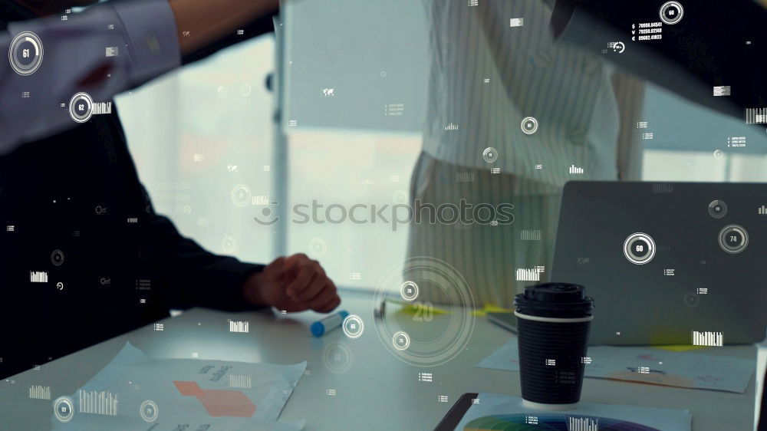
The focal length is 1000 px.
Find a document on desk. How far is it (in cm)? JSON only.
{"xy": [647, 367], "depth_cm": 114.4}
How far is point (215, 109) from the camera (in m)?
1.25
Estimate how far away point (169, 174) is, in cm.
127.6
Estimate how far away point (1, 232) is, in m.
1.34
